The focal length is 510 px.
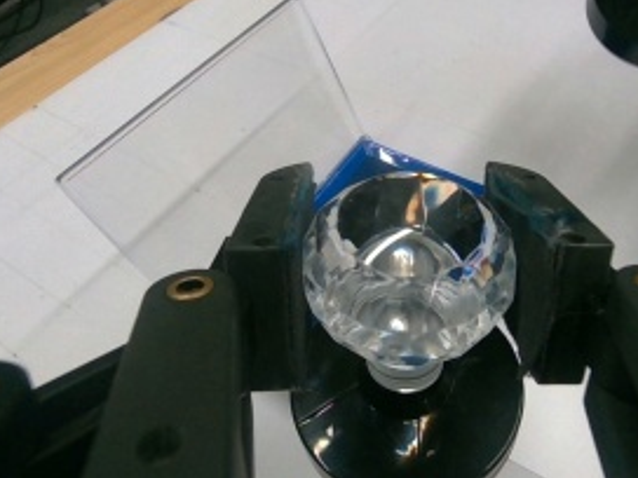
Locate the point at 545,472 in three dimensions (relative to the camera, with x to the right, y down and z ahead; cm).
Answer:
(8.8, 9.1, 18.8)

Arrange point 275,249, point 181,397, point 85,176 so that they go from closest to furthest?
1. point 181,397
2. point 275,249
3. point 85,176

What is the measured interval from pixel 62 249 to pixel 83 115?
0.368 feet

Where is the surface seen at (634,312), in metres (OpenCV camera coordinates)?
(0.045, 0.011, 0.068)

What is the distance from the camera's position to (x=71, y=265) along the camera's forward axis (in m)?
0.279

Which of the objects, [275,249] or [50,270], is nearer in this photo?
[275,249]

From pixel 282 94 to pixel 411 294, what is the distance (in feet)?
0.612

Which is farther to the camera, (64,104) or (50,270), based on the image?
(64,104)

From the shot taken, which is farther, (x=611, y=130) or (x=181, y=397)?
(x=611, y=130)

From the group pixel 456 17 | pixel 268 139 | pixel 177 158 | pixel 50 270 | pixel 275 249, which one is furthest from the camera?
pixel 456 17

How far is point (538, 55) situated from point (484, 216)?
0.304 metres

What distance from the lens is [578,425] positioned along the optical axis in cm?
19.6

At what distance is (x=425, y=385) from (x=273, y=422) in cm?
13.3

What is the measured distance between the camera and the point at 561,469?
188 mm

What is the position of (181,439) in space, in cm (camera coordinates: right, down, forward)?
(-1.4, 2.1, 5.4)

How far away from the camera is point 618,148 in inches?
11.04

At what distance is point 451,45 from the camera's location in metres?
0.357

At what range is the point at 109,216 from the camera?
0.203m

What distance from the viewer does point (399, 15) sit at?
1.269 feet

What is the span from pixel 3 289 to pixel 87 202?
0.117m

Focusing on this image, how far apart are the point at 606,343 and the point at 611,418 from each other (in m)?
0.012

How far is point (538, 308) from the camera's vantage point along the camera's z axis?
0.281 ft

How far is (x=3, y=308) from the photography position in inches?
10.58
